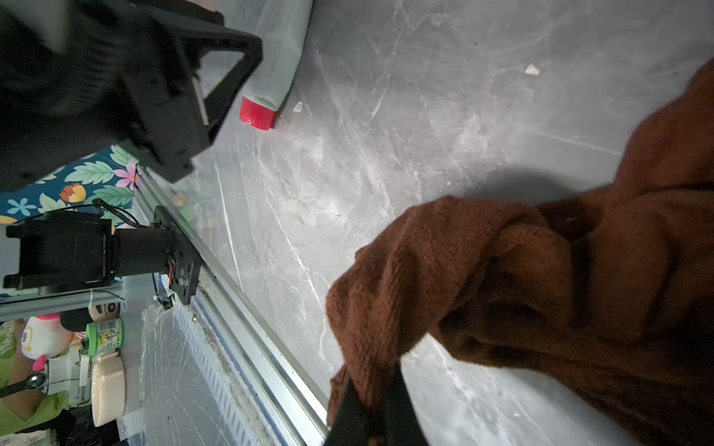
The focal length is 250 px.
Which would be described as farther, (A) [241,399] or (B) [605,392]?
(A) [241,399]

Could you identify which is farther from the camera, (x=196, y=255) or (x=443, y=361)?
(x=196, y=255)

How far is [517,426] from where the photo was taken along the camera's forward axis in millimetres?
117

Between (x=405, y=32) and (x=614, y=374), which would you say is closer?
(x=614, y=374)

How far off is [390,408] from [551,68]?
0.458ft

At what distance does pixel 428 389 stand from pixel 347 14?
0.799ft

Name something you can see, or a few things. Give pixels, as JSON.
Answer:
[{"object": "brown cloth", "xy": [540, 290]}]

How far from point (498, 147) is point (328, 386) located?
0.635 ft

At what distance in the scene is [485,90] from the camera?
12.8 centimetres

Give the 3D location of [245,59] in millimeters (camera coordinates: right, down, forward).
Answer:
(-78, -96, 163)

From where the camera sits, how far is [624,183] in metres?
0.09

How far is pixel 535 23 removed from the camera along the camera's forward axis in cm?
11.5

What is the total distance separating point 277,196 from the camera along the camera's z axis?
238 millimetres

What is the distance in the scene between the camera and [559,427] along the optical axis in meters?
0.11

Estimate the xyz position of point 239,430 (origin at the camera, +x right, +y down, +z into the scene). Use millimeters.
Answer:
(-136, 215, 270)

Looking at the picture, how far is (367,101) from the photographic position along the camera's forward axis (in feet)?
0.57

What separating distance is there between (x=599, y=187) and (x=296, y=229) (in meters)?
0.20

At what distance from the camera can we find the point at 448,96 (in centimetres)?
13.9
